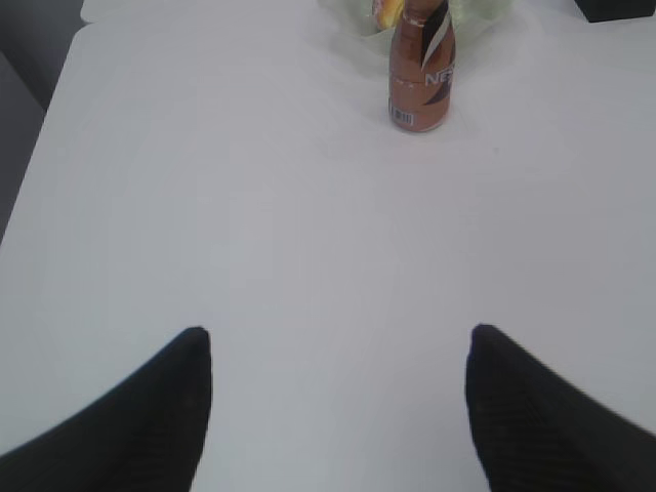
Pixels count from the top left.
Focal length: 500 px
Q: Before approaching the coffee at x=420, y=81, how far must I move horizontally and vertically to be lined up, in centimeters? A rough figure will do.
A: right by 7 centimeters; up by 4 centimeters
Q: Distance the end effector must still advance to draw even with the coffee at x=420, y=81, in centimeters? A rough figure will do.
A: 35 centimeters
